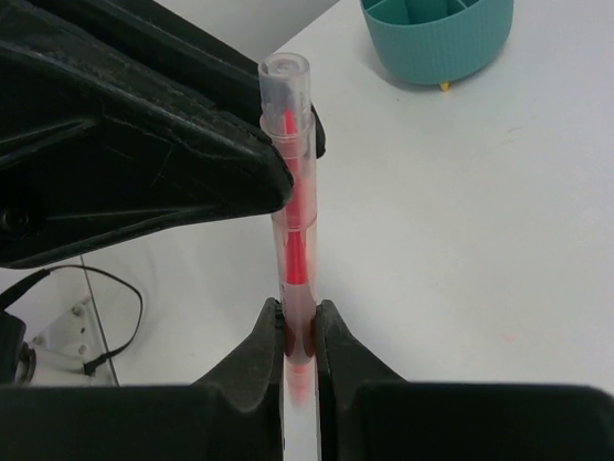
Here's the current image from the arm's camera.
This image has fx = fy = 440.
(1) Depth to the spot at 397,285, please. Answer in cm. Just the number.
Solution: 38.9
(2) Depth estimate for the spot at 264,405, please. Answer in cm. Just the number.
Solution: 6.5
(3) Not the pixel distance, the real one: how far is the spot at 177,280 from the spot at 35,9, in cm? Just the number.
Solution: 43.6
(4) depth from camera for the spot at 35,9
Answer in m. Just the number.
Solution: 0.076
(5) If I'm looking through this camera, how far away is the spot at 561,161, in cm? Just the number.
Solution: 38.6
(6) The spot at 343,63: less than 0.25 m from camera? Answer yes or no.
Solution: No
